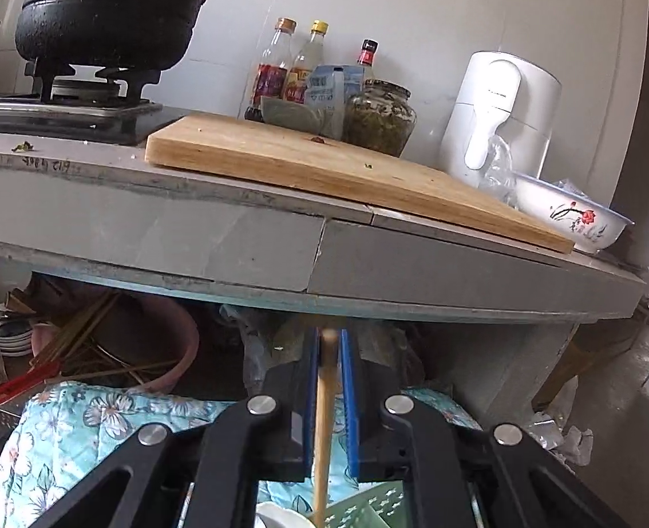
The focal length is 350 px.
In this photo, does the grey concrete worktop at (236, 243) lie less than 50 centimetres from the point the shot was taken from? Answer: yes
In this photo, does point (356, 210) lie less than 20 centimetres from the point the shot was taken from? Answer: no
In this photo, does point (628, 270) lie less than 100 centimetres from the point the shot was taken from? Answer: yes
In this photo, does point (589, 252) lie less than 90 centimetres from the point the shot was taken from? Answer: yes
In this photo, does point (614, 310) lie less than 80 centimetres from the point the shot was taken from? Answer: yes
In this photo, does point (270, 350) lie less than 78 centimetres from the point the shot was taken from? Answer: yes
